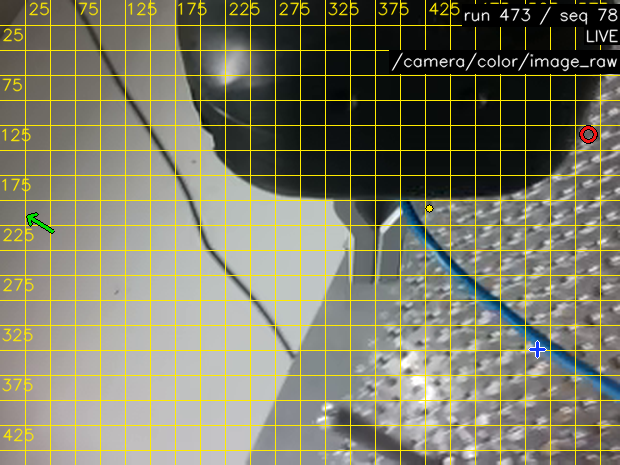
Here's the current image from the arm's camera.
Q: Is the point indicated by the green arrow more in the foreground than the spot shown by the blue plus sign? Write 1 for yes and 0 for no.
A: 0
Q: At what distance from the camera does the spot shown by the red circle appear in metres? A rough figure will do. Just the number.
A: 0.4
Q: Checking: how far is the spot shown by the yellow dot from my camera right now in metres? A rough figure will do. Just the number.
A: 0.4
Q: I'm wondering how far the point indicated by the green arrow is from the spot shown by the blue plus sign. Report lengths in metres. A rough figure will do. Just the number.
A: 1.7
